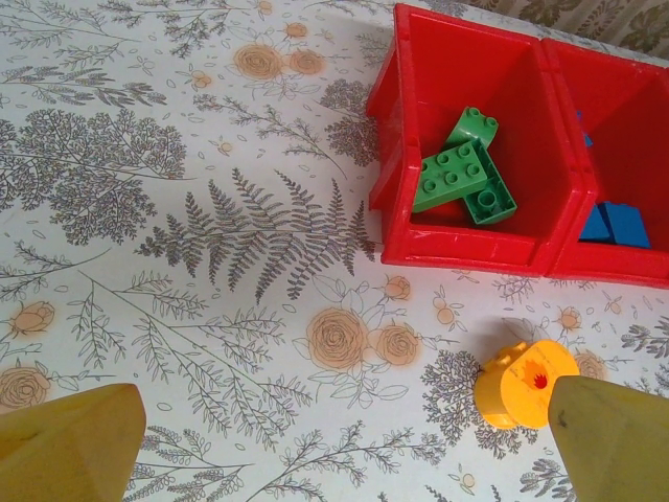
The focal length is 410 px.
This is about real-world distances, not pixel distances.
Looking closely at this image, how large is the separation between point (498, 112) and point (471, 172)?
0.300 feet

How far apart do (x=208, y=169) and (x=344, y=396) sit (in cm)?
18.1

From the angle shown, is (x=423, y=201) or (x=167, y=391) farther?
(x=423, y=201)

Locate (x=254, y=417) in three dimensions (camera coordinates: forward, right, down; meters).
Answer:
(0.233, -0.048, 0.095)

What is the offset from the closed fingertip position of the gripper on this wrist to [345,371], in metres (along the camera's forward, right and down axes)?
(0.162, 0.003, 0.041)

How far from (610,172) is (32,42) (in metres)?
0.487

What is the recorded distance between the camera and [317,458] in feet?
0.760

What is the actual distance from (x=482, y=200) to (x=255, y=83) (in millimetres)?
204

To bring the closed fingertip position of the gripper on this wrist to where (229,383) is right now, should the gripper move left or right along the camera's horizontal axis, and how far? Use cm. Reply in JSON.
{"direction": "left", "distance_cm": 6.5}

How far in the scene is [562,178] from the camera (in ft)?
0.865

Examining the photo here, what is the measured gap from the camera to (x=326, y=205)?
0.986 feet

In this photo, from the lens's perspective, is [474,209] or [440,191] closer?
[440,191]

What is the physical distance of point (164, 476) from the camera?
0.212 metres

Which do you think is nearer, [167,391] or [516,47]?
[167,391]

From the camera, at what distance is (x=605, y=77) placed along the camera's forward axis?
0.334m

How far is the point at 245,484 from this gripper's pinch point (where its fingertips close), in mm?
164

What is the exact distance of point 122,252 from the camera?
0.253m

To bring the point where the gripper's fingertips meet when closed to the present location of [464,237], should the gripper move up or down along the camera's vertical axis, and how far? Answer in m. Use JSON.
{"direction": "up", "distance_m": 0.043}

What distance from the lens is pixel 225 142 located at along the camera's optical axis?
0.992 feet

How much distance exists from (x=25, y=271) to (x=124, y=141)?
0.348 feet

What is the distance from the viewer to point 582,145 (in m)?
0.272

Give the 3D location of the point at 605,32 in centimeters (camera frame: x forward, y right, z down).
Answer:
(48.8, 32.4, -26.5)

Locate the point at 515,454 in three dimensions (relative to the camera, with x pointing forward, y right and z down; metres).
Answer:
(0.259, 0.114, 0.130)

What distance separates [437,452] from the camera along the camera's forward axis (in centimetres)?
24.8

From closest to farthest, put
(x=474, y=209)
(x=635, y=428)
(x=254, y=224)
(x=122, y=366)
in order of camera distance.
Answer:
(x=635, y=428)
(x=122, y=366)
(x=254, y=224)
(x=474, y=209)

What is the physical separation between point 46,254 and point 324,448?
0.661ft

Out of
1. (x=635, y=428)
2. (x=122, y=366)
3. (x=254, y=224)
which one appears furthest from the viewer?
(x=254, y=224)
